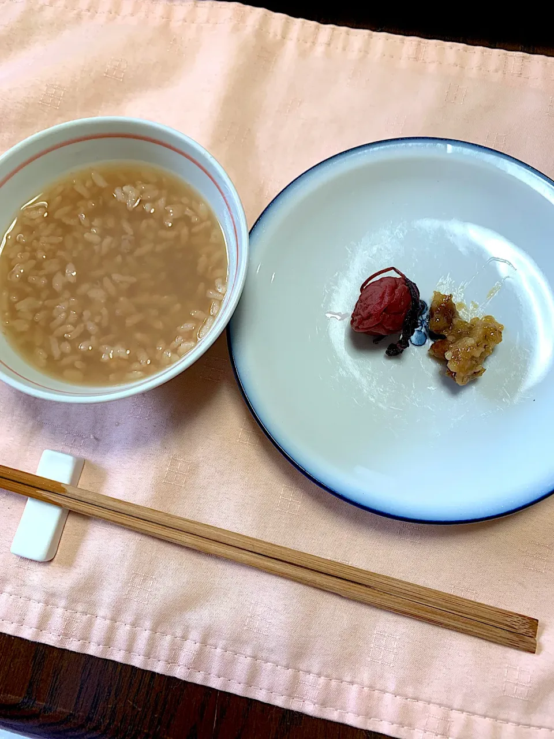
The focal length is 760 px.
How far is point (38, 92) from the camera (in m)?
0.38
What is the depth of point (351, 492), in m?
0.31
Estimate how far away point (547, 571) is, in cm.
31.6
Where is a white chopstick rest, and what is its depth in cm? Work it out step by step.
Location: (46, 514)
Edge pixels: (29, 559), (65, 455)
Span in pixels = sqrt((65 - 29)^2 + (559 - 455)^2) = 110 px
Real span ≈ 4.7 cm
Depth = focal length * real span / span in pixels = 760 * 4.7 / 110 = 32.5 cm
